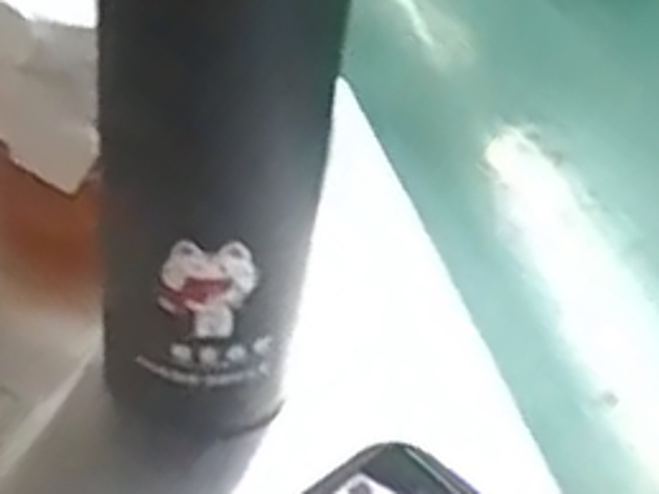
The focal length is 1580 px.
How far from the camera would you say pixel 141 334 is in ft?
1.497

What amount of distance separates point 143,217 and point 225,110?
4.5 centimetres

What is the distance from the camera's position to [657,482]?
0.523 metres

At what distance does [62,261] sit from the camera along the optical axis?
0.549m

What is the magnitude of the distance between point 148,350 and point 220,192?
70 mm

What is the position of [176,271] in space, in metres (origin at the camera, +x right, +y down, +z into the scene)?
(-0.041, 0.007, 0.426)

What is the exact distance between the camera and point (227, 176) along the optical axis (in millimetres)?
407

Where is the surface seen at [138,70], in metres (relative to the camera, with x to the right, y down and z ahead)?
(-0.048, -0.044, 0.393)

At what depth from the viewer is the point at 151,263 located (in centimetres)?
43.0

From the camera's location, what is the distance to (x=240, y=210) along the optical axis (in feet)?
1.357

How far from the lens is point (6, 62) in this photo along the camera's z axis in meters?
0.460

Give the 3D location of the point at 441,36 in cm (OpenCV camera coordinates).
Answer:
(4.2, -7.9, 59.7)

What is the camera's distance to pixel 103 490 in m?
0.529

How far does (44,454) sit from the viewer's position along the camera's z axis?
525mm
